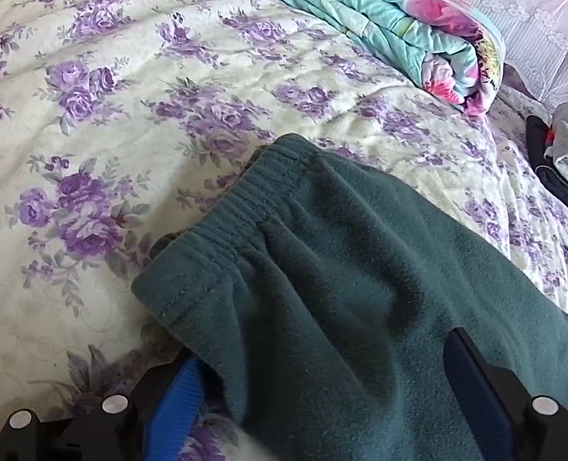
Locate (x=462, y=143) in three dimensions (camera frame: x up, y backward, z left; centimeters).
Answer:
(8.4, -30.0, -16.4)

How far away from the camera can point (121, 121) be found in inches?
6.15

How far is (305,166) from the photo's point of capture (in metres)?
0.136

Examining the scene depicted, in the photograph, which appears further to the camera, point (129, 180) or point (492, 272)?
point (492, 272)

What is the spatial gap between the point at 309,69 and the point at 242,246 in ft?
0.744

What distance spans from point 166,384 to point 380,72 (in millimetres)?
375

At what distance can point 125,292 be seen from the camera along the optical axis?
103 mm

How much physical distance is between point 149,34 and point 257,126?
0.104 metres

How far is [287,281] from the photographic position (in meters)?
0.108

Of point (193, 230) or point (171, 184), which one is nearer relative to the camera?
point (193, 230)

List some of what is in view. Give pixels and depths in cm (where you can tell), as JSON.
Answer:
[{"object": "pants", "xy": [367, 325], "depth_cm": 11.0}, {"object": "folded flowery blanket", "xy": [367, 16], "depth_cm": 38.9}, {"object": "waistband", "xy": [239, 208], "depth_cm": 12.0}, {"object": "bed", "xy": [11, 139]}]

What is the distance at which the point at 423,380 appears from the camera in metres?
0.105

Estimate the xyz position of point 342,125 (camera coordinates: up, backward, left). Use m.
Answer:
(0.075, -0.245, -0.041)

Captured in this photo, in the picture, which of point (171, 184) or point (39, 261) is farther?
point (171, 184)

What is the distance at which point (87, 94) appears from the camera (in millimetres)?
155

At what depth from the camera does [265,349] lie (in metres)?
0.095

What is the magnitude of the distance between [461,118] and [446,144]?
103mm

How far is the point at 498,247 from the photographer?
214 millimetres
